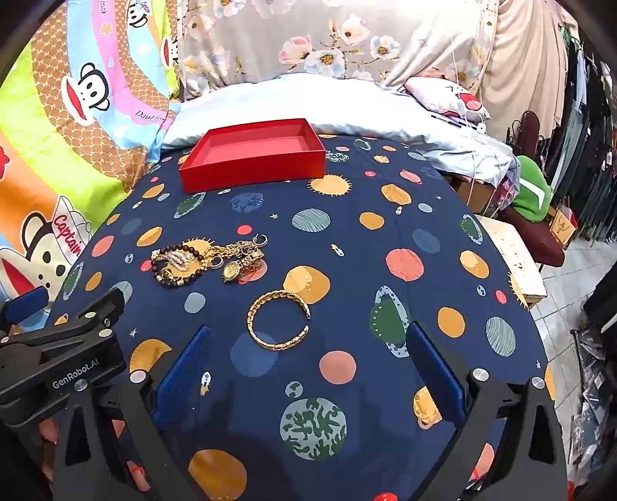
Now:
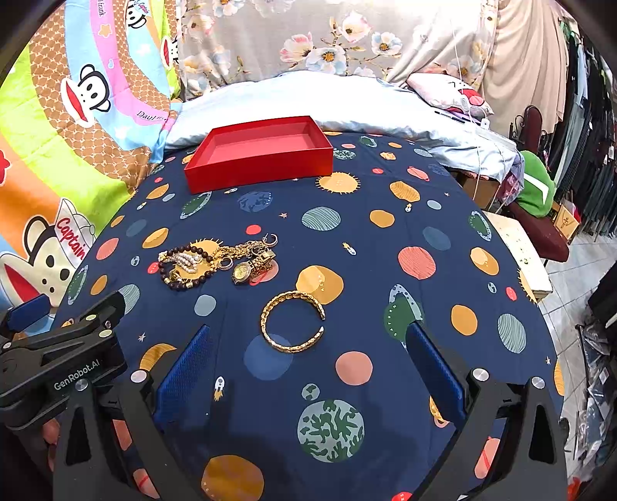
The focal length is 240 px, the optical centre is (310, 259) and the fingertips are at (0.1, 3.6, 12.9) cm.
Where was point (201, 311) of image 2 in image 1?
[190, 308]
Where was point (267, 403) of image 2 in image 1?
[252, 399]
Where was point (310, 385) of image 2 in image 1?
[293, 383]
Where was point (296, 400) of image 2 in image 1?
[280, 397]
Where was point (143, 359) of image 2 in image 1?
[134, 354]
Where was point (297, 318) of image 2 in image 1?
[283, 317]
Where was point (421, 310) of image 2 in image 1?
[407, 311]
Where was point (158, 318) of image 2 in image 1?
[150, 314]
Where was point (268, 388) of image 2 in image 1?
[253, 384]
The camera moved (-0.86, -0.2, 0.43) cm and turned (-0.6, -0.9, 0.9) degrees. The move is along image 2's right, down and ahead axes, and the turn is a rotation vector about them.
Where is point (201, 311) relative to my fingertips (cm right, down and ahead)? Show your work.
Same point in image 1: (190, 308)
Lens distortion: too large to triangulate
Estimated depth ≈ 21.5 cm
Right of the camera ≈ -10.7 cm
Down from the camera ≈ 5.1 cm
From the fingertips = (right, down, depth) - fingertips = (-10.7, 5.1, 21.5) - (0.1, 3.6, 12.9) = (-10.8, 1.5, 8.6) cm
If I closed now, would that point be between the fingertips? no
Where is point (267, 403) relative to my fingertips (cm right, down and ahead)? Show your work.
Same point in image 1: (252, 399)
Lens distortion: too large to triangulate
Estimated depth ≈ 16.0 cm
Right of the camera ≈ -3.3 cm
Down from the camera ≈ 11.2 cm
From the fingertips = (right, down, depth) - fingertips = (-3.3, 11.2, 16.0) - (0.1, 3.6, 12.9) = (-3.4, 7.6, 3.1) cm
If I closed now, would that point be between the fingertips? no
